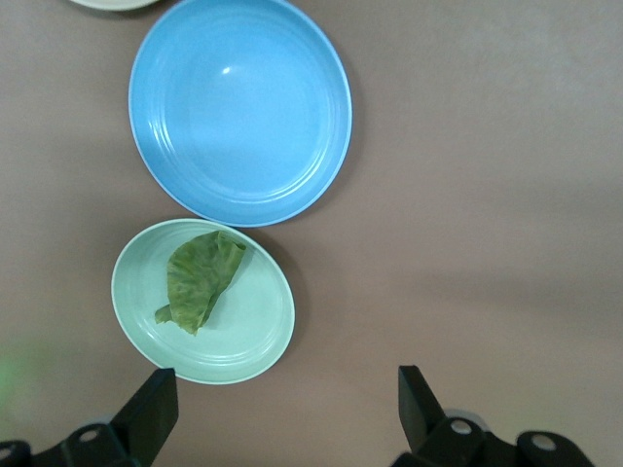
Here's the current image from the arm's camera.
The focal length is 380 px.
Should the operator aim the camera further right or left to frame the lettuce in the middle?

left

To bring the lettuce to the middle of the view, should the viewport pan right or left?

left

